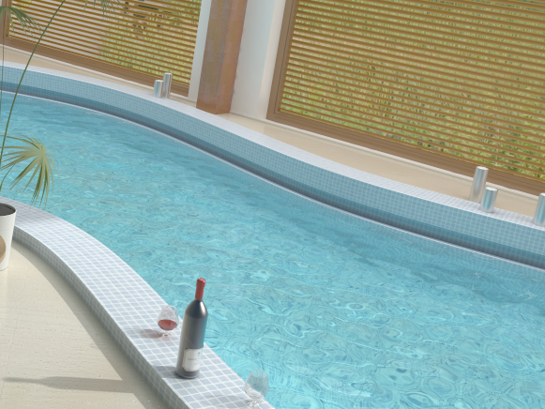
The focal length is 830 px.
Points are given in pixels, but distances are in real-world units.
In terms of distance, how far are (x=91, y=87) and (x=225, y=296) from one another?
547 centimetres

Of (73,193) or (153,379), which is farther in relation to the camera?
(73,193)

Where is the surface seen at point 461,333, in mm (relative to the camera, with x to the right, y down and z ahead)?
(1191, 815, 5433)

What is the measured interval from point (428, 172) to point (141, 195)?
315 centimetres

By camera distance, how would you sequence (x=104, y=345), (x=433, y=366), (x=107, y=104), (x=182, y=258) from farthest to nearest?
(x=107, y=104) > (x=182, y=258) > (x=433, y=366) > (x=104, y=345)

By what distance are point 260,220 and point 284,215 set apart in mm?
346

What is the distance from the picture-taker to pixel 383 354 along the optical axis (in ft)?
16.2

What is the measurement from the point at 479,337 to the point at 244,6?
5.50 metres

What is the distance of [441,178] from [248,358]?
4.45m

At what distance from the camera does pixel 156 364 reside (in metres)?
3.62

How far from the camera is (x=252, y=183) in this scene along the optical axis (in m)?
8.08

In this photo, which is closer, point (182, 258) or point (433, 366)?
point (433, 366)

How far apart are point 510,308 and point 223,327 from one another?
2.27 meters

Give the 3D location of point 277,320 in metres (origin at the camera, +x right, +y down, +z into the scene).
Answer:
(0.03, 0.70, 5.12)

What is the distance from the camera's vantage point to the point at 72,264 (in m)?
4.51

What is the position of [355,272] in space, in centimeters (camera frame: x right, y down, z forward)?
(61, 49, 618)

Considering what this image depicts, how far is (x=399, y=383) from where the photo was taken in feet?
15.2

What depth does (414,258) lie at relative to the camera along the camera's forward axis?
22.1 feet

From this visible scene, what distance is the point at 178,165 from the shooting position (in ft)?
27.1

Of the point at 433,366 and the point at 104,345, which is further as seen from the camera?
the point at 433,366

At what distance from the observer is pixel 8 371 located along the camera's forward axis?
3.49 meters

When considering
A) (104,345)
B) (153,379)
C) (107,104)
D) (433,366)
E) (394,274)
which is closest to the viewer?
(153,379)

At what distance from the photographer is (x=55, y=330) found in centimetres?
392
